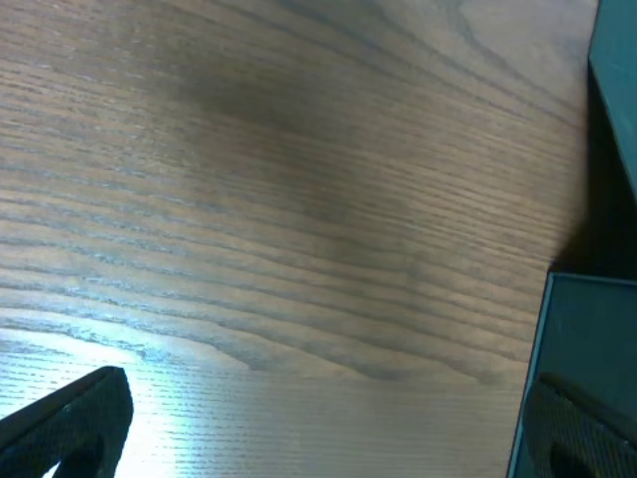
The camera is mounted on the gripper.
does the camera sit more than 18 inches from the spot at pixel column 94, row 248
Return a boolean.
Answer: false
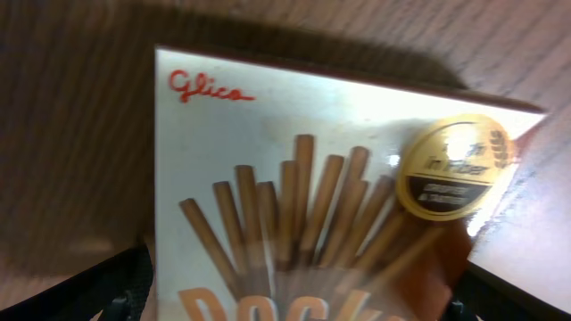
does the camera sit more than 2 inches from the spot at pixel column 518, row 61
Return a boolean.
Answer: true
